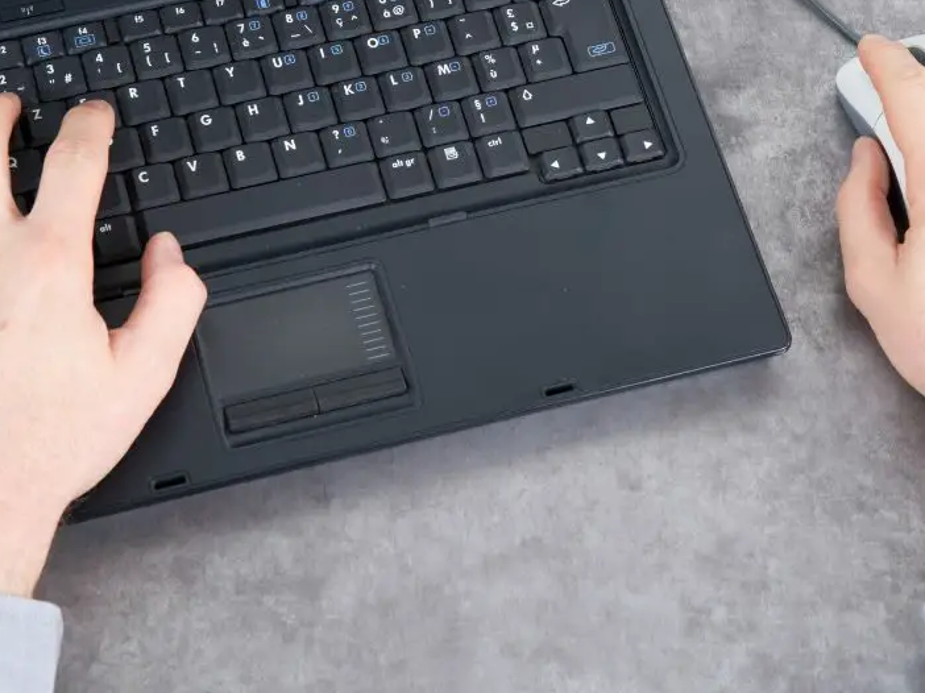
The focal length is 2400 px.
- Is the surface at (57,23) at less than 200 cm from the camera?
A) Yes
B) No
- A)
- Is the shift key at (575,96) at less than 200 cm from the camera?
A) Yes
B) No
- A)
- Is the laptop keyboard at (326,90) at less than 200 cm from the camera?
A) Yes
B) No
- A)
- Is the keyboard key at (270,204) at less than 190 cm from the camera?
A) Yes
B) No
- A)
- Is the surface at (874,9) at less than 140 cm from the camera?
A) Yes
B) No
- A)
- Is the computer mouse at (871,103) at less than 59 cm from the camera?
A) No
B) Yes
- A)
